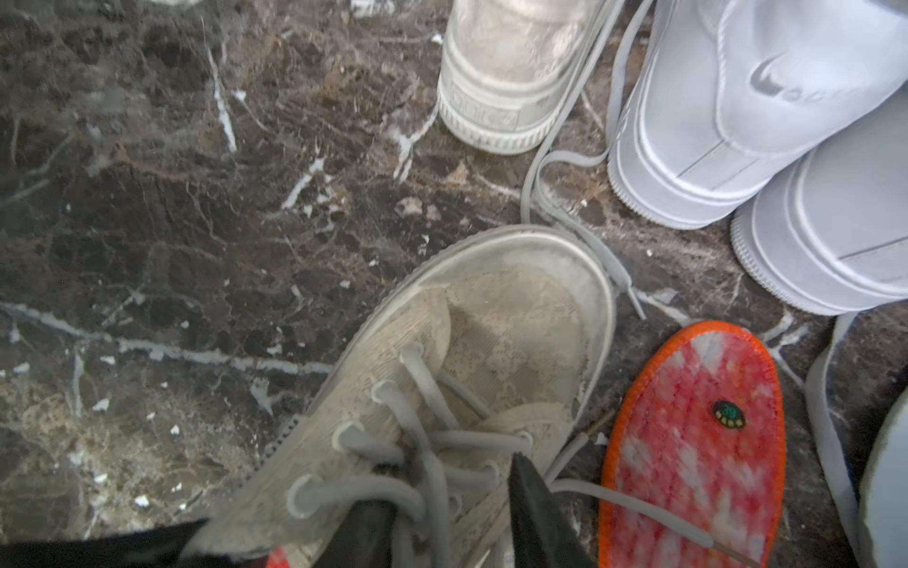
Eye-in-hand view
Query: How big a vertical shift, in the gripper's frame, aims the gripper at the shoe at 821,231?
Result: Target offset 4.7 centimetres up.
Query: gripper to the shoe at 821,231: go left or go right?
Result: right
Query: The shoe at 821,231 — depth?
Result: Roughly 14.1 centimetres from the viewpoint.
